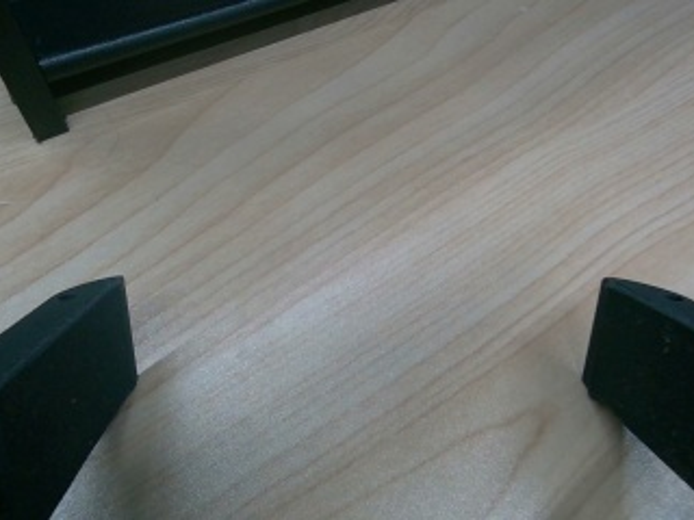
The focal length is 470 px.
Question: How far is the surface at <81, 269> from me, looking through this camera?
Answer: 9.1 centimetres

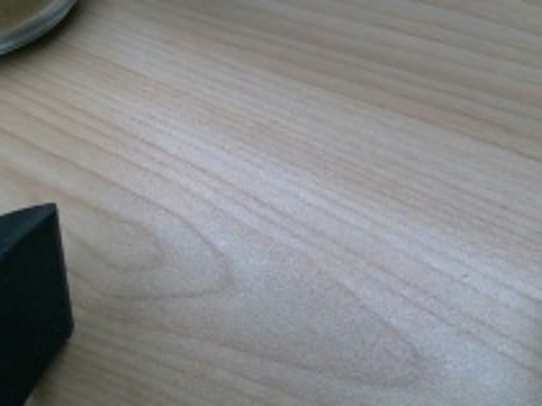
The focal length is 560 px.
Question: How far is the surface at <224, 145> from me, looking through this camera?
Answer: 14.9 centimetres

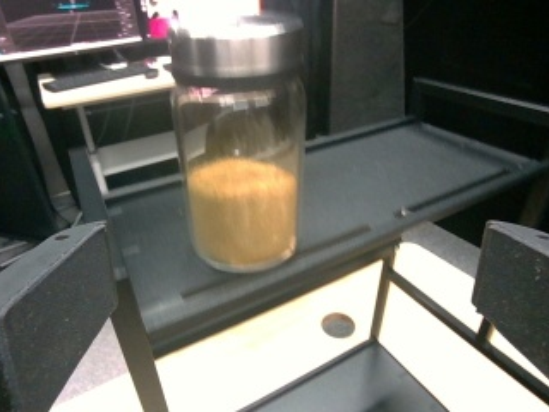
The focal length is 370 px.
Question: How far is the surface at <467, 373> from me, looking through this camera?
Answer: 43.4 centimetres

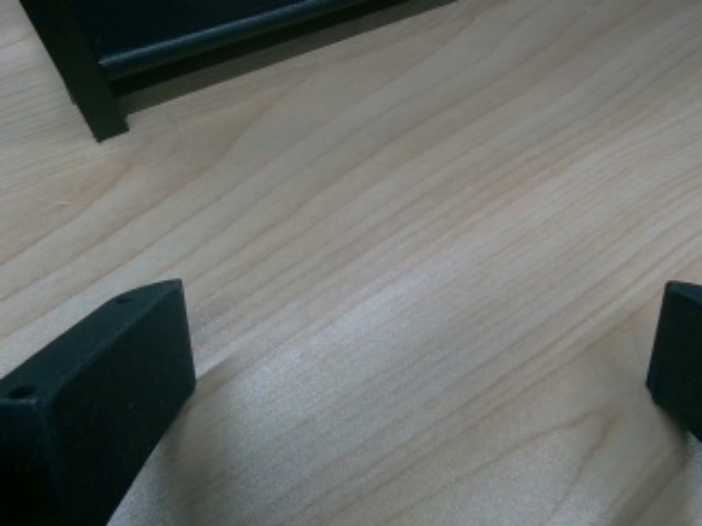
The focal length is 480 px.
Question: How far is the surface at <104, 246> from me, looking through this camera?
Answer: 10.2 centimetres

